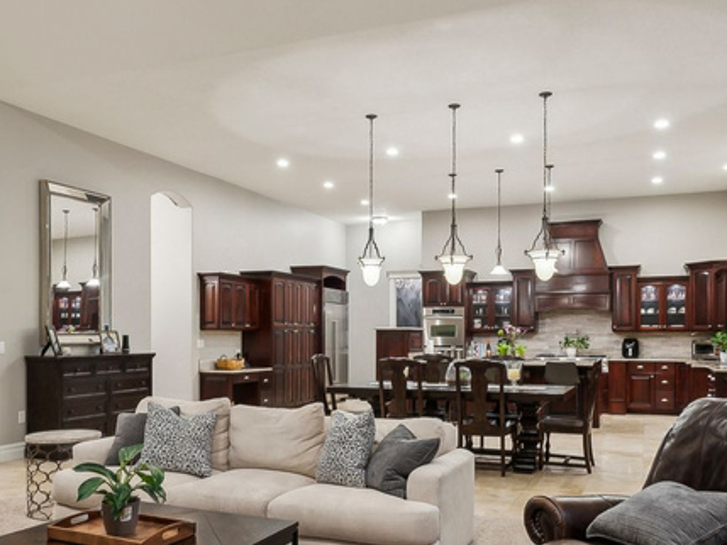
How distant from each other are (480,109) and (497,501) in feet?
12.7

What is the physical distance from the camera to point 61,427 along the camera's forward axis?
279 inches

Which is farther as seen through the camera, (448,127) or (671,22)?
(448,127)

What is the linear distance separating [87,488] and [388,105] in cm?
566

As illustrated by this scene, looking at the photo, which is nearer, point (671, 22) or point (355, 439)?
point (355, 439)

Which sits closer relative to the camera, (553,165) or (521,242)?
(553,165)

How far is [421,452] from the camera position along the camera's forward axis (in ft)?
12.3

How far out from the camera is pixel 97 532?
2.71 m

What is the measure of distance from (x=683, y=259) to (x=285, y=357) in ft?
20.0

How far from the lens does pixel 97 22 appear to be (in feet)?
19.5

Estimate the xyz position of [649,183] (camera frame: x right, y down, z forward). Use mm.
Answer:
(3958, -1167, 10909)

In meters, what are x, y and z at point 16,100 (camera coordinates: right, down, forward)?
(-3.24, -1.55, 7.30)

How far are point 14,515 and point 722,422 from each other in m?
4.27

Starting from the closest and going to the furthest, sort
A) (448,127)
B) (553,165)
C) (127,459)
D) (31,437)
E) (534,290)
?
(127,459), (31,437), (448,127), (553,165), (534,290)

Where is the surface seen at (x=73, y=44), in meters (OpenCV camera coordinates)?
(-2.29, -1.75, 6.25)

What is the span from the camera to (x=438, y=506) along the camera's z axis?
356 cm

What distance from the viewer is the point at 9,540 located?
2.78 m

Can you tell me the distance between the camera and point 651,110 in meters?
7.64

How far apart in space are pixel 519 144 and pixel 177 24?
432 cm

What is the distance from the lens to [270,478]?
4.06 meters

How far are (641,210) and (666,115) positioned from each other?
14.2ft

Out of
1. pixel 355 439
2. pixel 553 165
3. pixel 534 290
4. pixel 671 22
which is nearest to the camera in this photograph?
pixel 355 439

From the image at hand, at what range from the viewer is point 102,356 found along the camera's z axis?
756 cm
